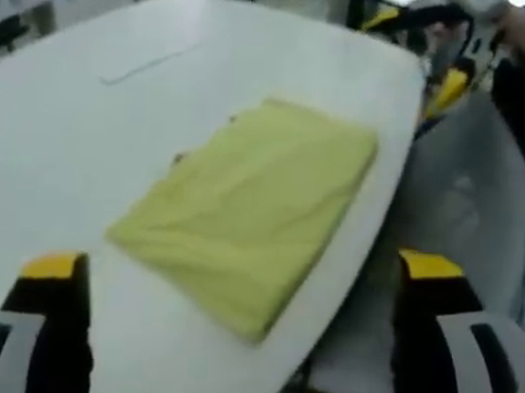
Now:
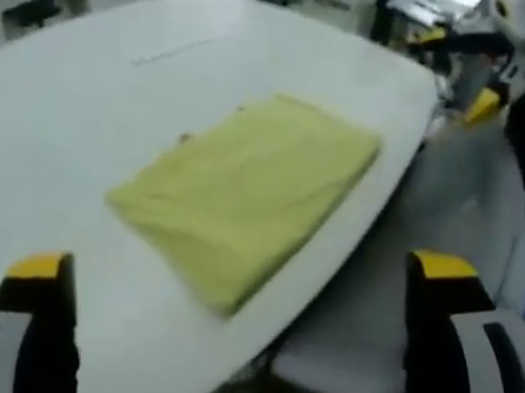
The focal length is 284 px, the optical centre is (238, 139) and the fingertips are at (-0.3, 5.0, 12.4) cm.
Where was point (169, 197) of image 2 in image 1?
[174, 226]
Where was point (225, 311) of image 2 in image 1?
[254, 337]
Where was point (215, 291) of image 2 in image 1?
[240, 319]
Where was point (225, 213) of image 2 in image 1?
[235, 236]
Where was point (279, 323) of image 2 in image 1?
[308, 343]
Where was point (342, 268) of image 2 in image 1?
[360, 276]
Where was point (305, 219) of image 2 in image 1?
[316, 232]
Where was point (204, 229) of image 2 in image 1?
[216, 256]
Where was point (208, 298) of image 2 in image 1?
[233, 327]
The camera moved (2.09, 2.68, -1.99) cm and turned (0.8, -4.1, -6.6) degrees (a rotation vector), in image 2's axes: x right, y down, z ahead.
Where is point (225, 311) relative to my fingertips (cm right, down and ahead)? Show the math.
Match in image 1: (254, 337)
Lens distortion: too large to triangulate
Estimated depth ~ 23.5 cm
Right of the camera ~ -1.2 cm
Down from the camera ~ 16.4 cm
Offset = (right, down, depth) - fingertips = (-1.2, 16.4, 23.5) - (-0.3, 5.0, 12.4) = (-0.9, 11.4, 11.1) cm
If I closed now, would that point be between the fingertips? no
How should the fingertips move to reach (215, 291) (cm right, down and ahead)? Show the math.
Match in image 1: (240, 319)
Lens distortion: too large to triangulate
Estimated depth ~ 24.4 cm
Right of the camera ~ -2.2 cm
Down from the camera ~ 14.6 cm
Offset = (right, down, depth) - fingertips = (-2.2, 14.6, 24.4) - (-0.3, 5.0, 12.4) = (-1.9, 9.6, 12.0) cm
If I closed now, would that point be between the fingertips? no
